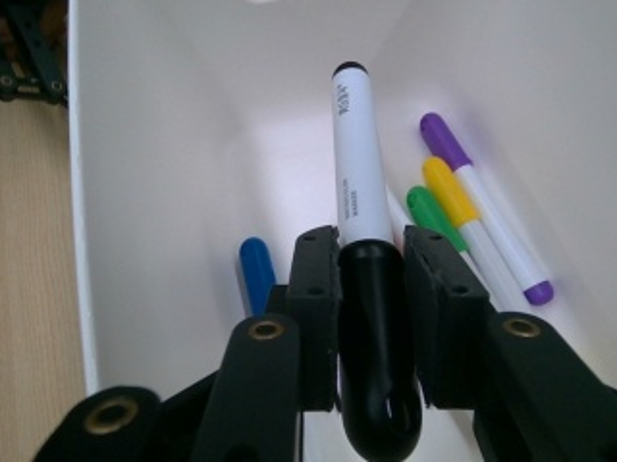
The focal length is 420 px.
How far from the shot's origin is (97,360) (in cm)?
8.0

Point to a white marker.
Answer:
(355, 145)

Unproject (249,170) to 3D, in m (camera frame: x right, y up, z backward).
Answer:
(-0.035, 0.037, -0.257)

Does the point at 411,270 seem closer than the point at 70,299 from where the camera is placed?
Yes

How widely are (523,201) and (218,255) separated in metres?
0.169

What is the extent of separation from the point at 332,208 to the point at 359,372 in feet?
0.562

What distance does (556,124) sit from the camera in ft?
0.629

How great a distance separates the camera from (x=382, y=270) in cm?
9.4

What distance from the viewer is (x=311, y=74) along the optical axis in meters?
0.247

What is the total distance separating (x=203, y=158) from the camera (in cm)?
23.4

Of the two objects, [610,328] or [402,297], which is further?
[610,328]

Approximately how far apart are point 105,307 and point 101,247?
0.045 ft

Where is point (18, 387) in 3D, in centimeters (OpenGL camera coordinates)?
(-14.4, -7.8, -21.7)

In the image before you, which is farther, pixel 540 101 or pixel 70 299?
pixel 70 299

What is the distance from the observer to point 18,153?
275 millimetres

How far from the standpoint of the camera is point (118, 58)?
139 mm

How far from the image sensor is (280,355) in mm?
62

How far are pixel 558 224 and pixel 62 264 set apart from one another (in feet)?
0.882
